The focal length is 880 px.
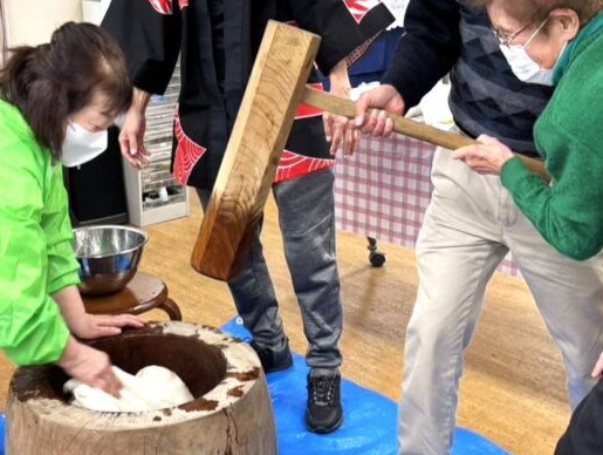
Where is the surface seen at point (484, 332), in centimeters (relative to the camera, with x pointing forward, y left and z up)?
(263, -54, -31)

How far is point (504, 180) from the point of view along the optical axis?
1.37 metres

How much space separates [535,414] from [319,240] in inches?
27.2

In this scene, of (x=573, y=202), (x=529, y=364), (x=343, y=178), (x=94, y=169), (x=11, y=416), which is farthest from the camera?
(x=94, y=169)

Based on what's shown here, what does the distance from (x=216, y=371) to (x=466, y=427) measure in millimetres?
774

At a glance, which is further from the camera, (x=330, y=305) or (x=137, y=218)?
(x=137, y=218)

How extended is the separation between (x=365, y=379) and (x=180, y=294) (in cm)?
78

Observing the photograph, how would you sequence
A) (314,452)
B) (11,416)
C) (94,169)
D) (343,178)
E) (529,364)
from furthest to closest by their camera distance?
(94,169) > (343,178) > (529,364) > (314,452) > (11,416)

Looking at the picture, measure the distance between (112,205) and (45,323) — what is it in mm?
2302

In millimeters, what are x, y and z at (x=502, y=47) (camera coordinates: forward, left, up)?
(1362, -311, 278)

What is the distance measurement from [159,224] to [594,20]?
105 inches

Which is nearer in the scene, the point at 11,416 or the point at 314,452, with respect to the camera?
the point at 11,416

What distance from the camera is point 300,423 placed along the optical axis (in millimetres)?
2151

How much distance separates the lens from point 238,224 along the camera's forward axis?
163 centimetres

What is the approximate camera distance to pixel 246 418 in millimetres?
1429

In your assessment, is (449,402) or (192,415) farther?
(449,402)

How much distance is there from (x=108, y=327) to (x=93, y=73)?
0.50 m

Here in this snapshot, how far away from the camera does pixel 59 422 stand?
4.47 feet

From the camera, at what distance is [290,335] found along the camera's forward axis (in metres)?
2.63

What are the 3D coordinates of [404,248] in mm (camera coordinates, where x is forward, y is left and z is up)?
(3291, -384, -77)

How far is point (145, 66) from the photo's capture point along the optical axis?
2072 millimetres

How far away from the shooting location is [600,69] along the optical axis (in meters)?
1.18

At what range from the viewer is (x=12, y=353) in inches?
55.8
